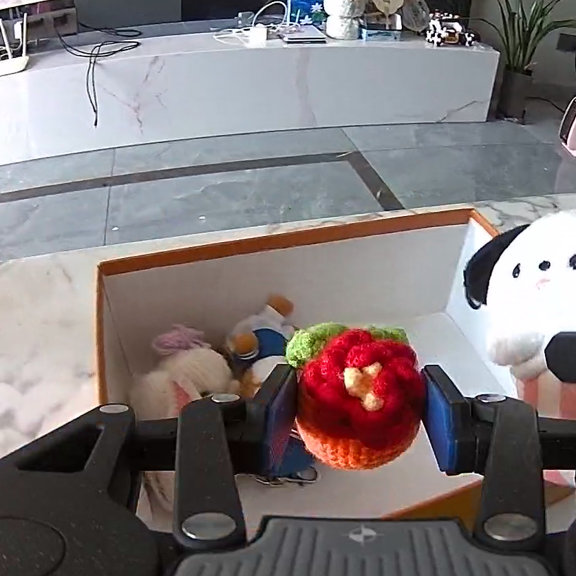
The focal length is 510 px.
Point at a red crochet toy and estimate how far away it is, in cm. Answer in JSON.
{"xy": [361, 391], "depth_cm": 13.0}
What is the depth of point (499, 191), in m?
1.563
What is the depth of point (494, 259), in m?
0.223
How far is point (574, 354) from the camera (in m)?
0.165
